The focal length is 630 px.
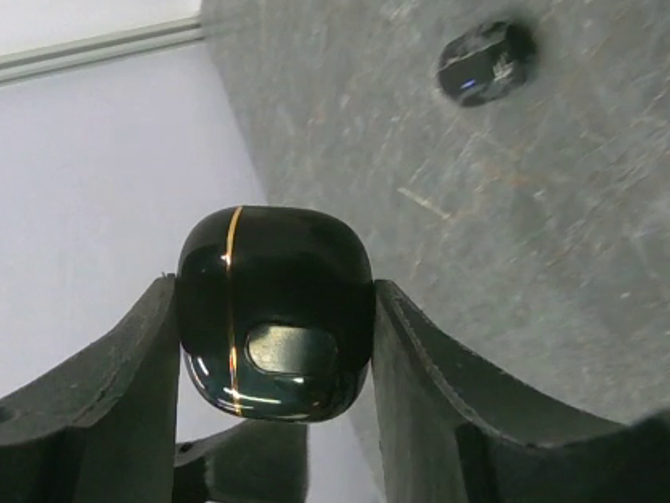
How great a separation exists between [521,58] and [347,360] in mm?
230

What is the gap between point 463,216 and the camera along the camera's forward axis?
0.429 metres

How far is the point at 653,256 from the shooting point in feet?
0.991

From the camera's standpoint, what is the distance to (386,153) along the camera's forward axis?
0.494 metres

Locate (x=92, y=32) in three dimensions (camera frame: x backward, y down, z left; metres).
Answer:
(-0.834, -0.305, 0.339)

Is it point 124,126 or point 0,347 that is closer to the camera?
point 0,347

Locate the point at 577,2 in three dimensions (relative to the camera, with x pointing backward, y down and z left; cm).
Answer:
(-28.8, -11.5, -11.2)

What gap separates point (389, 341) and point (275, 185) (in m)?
0.664

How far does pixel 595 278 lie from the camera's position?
0.340 m

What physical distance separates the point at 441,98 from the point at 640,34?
15.3cm

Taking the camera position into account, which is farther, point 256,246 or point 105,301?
point 105,301

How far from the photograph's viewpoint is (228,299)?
5.37 inches

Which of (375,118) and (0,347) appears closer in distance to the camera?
(375,118)

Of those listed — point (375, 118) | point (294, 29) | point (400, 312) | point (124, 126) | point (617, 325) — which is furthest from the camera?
point (124, 126)

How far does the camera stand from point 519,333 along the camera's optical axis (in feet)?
1.366

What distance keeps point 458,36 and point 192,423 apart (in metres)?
0.610

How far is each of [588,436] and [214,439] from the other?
267mm

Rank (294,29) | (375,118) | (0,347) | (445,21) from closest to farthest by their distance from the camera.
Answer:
(445,21), (375,118), (294,29), (0,347)

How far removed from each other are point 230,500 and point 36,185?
63.7 centimetres

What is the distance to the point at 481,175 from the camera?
396 millimetres

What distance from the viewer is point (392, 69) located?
0.447 m

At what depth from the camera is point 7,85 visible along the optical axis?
2.682ft

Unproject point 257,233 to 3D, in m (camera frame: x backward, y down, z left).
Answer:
(-0.137, -0.004, 0.017)
